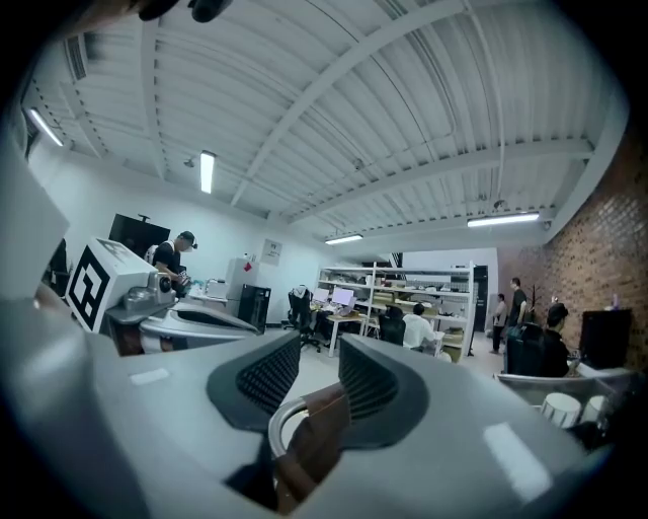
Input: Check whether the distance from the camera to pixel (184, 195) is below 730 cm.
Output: Yes.
